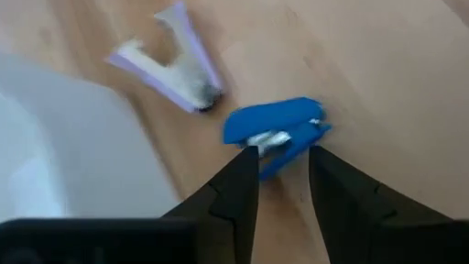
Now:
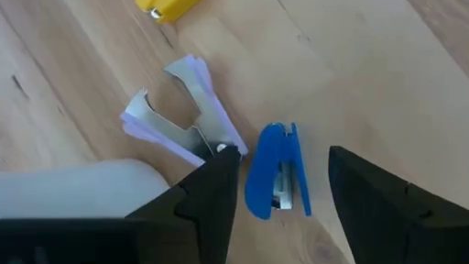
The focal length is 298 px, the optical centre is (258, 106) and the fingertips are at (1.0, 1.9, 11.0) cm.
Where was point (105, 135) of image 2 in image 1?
[96, 69]
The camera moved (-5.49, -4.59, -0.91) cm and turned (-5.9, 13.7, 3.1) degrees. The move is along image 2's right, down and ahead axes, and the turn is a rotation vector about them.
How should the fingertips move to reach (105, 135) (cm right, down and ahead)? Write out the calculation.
Same point in image 1: (96, 69)
Lens distortion: small
Without the rotation = (96, 69) rotated by (5.9, -13.7, -3.1) degrees = (-20, 40)
Shift in x = -20 - 105 = -125 px
Pixels from centre = -20 - 258 = -278 px
Depth = (focal length * move right - pixels from centre * move ahead) / shift = (298 * (-5.49) - (-278) * (-0.91)) / (-125) = (-1636.02 - 252.98) / (-125) = -1889 / (-125) = 15.1 cm
Right of the camera = (x - centre x) * depth / focal length = (105 - 258) * 15.1 / 298 = -7.8 cm
Down from the camera = (y - centre y) * depth / focal length = (135 - 106) * 15.1 / 298 = 1.5 cm
Offset = (right, down, depth) - fingertips = (-7.8, 1.5, 15.1) - (1.0, 1.9, 11.0) = (-8.8, -0.4, 4.1) cm
Between the fingers? no
